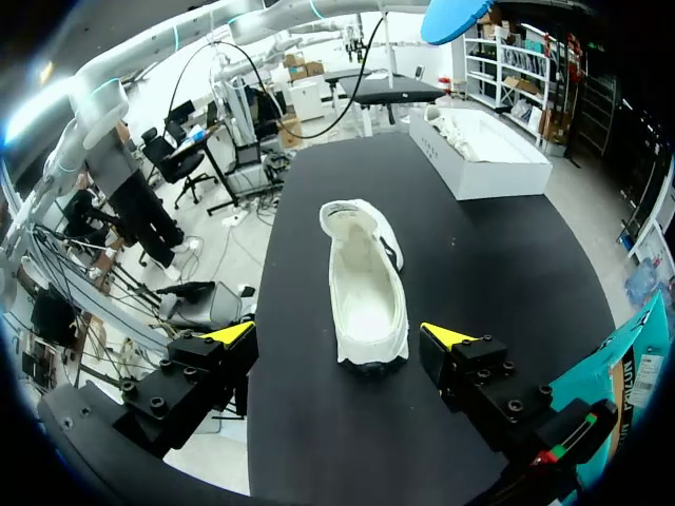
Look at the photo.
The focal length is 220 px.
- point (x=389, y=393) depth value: 23.6 cm
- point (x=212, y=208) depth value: 192.1 cm
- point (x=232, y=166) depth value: 177.5 cm
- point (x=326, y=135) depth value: 268.2 cm
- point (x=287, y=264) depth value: 40.1 cm
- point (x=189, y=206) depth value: 226.9 cm
